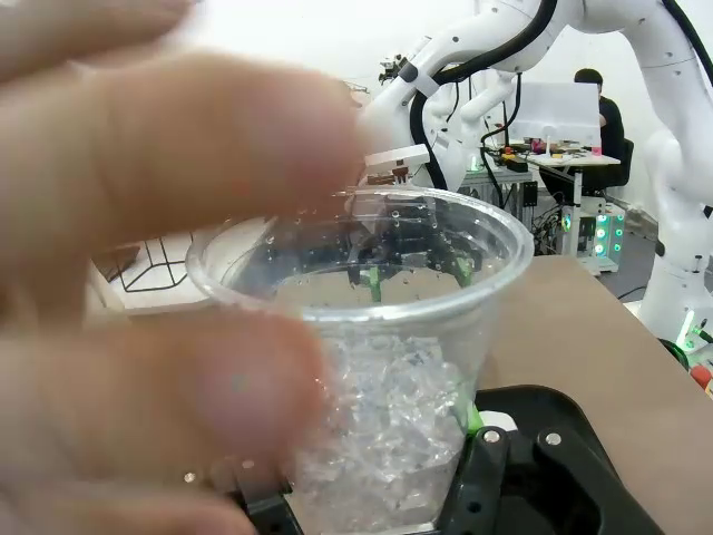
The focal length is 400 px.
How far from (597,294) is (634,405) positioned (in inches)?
10.99

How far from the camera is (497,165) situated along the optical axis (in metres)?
2.311

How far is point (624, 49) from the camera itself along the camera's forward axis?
2.619 meters

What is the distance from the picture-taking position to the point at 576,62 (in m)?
3.219

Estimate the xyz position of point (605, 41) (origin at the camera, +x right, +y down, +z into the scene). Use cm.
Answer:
(225.6, -233.7, 279.2)

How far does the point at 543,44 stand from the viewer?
1.423ft

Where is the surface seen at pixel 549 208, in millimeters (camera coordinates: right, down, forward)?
(1294, -569, 2596)

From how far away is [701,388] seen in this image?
38.2cm

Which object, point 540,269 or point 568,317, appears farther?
point 540,269

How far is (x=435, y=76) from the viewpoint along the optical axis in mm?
497

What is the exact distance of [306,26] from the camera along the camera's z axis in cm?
311.6

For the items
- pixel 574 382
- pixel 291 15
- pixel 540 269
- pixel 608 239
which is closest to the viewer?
pixel 574 382

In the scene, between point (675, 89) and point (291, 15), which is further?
point (291, 15)

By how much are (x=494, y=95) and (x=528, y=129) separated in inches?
14.26

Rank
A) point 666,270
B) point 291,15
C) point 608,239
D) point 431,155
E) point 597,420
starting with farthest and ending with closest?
point 291,15 > point 608,239 > point 666,270 > point 431,155 > point 597,420

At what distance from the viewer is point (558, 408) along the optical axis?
15.69 inches

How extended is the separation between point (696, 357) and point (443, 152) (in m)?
0.603

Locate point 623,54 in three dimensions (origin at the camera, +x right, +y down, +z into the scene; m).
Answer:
(2.321, -2.127, 2.647)

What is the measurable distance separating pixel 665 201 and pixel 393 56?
11.135 ft

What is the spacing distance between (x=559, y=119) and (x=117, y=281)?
2.299m

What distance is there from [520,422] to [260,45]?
3.847 metres

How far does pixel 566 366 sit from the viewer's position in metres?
0.472
